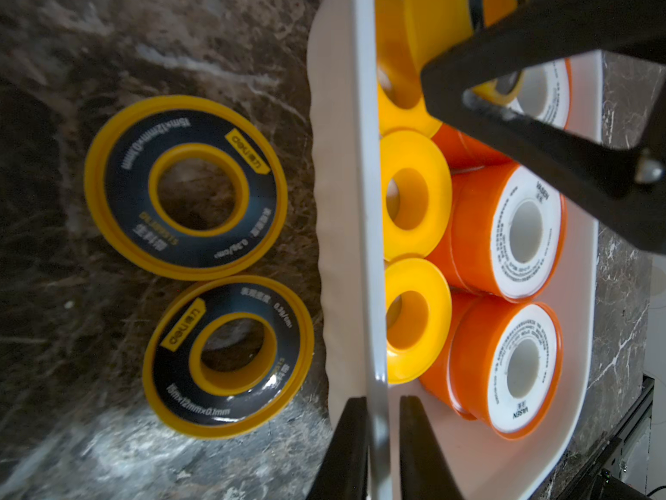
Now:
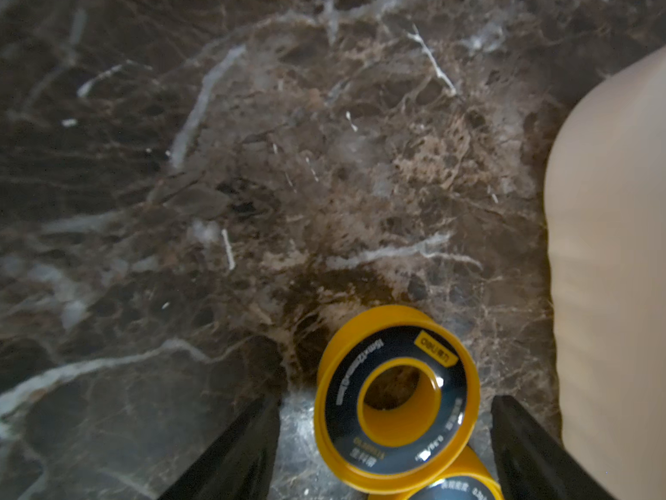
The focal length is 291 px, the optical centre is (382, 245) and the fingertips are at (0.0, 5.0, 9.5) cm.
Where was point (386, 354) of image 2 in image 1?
[192, 136]
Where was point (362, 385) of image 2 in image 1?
[159, 157]
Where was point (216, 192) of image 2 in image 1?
out of view
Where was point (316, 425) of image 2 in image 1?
[90, 186]
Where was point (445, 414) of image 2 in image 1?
[251, 219]
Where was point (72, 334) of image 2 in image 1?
out of view
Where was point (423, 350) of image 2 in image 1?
[234, 148]
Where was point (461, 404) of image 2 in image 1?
[269, 214]
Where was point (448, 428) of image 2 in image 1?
[254, 234]
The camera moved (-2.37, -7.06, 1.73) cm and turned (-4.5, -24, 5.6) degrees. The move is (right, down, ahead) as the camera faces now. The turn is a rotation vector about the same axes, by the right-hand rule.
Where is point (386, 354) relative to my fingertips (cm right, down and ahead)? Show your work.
Match in image 1: (192, 136)
Lens distortion: small
With the camera's turn undone = (192, 136) rotated by (4.5, 24, -5.6) degrees = (323, 140)
Parallax in y = 140 - 354 = -214 px
Pixels from centre = 140 - 245 = -105 px
Depth = (focal length * move down - pixels from centre * move ahead) / parallax = (291 * (-7.06) - (-105) * 1.73) / (-214) = (-2054.46 - (-181.65)) / (-214) = -1872.81 / (-214) = 8.8 cm
Right of the camera ≈ 0.1 cm
Down from the camera ≈ 3.1 cm
Offset = (right, down, depth) - fingertips = (0.1, 3.1, 8.8) - (0.0, 5.0, 9.5) = (0.1, -1.9, -0.7) cm
Is that point where the fingertips would close? no
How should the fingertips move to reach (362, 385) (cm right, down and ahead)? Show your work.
Match in image 1: (159, 157)
Lens distortion: small
With the camera's turn undone = (159, 157) rotated by (4.5, 24, -5.6) degrees = (303, 164)
Parallax in y = 164 - 385 = -221 px
Pixels from centre = 164 - 245 = -81 px
Depth = (focal length * move down - pixels from centre * move ahead) / parallax = (291 * (-7.06) - (-81) * 1.73) / (-221) = (-2054.46 - (-140.13)) / (-221) = -1914.33 / (-221) = 8.7 cm
Right of the camera ≈ -0.6 cm
Down from the camera ≈ 3.9 cm
Offset = (right, down, depth) - fingertips = (-0.6, 3.9, 8.7) - (0.0, 5.0, 9.5) = (-0.6, -1.1, -0.8) cm
Is that point where the fingertips would close? maybe
